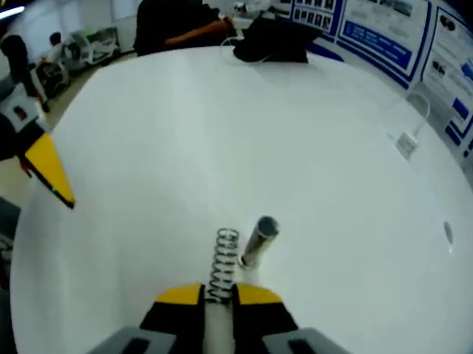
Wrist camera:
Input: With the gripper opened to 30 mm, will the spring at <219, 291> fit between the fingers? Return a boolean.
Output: True
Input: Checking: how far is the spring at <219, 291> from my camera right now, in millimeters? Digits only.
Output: 117
